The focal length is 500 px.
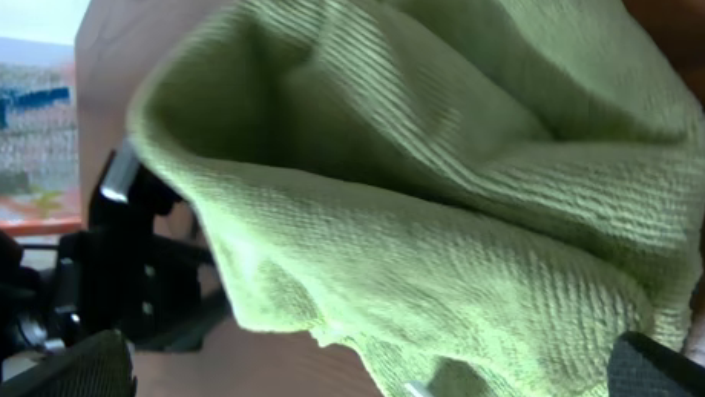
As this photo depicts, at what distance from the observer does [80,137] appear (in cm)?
95.0

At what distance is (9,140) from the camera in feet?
3.654

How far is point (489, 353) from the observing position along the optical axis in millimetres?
122

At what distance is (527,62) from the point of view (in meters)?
0.128

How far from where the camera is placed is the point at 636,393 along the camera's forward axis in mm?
85

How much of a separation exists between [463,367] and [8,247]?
28.3 cm

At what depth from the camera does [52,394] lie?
0.243 ft

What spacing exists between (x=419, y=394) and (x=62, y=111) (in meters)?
1.231

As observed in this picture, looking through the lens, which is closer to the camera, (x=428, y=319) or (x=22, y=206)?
(x=428, y=319)

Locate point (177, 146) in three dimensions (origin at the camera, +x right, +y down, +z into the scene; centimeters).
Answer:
(-4.9, -1.5, 13.9)

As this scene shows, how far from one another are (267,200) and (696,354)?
110mm

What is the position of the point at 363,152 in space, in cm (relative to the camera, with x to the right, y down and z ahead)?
(0.3, -1.2, 13.0)

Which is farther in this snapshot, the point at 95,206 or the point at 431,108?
the point at 95,206

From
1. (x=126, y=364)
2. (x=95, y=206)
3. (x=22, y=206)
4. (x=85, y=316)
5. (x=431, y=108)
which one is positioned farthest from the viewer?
(x=22, y=206)

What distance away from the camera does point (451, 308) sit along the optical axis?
0.120 meters

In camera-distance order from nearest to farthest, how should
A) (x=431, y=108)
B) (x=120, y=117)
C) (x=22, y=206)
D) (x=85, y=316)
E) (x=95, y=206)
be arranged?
(x=431, y=108), (x=85, y=316), (x=95, y=206), (x=120, y=117), (x=22, y=206)

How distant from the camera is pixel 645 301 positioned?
0.327 ft

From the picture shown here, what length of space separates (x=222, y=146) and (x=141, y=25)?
466mm

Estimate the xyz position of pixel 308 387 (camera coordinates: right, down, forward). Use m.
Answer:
(-0.023, 0.102, 0.272)

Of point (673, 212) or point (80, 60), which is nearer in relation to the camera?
point (673, 212)

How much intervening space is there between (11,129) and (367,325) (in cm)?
125.1

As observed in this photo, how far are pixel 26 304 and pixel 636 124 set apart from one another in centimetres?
33.5

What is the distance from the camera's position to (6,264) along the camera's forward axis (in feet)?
0.990
